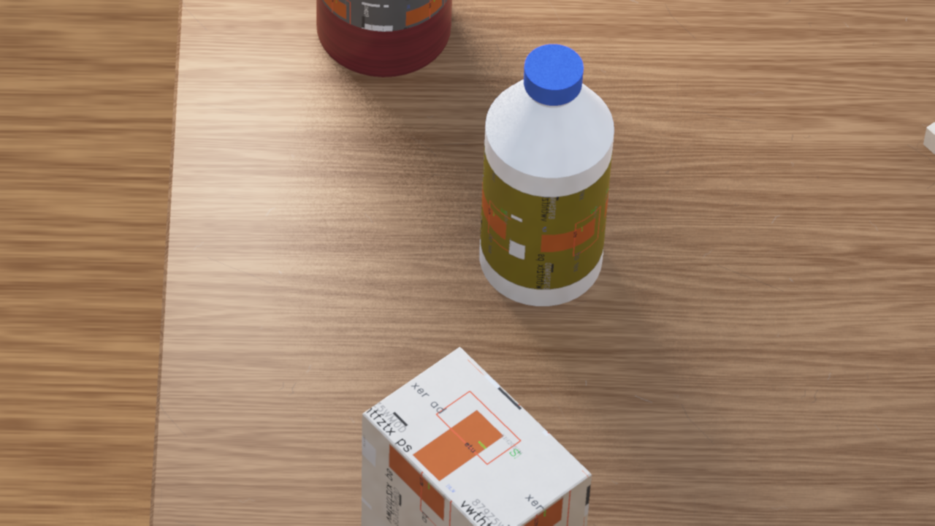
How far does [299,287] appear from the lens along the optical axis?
2.078 metres

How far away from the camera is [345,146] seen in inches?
84.08

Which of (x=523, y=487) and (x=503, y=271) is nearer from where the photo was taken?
(x=523, y=487)

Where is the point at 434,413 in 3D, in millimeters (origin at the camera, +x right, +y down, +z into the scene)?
(-15, 71, 1824)

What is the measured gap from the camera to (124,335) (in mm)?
2873

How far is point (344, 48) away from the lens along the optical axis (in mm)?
2156

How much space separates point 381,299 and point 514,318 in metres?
0.072

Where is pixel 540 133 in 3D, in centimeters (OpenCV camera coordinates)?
(3.7, -6.6, 197.6)

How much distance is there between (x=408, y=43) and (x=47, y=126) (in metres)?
0.892

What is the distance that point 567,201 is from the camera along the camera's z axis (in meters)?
2.003

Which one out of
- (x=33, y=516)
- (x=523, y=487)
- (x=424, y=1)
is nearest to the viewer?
(x=523, y=487)

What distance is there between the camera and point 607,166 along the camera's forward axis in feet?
6.591

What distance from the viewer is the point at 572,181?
199.0 cm

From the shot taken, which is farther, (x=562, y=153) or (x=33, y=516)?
(x=33, y=516)

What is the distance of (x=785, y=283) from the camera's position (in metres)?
2.087

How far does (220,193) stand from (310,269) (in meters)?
0.071

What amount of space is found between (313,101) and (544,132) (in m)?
0.218
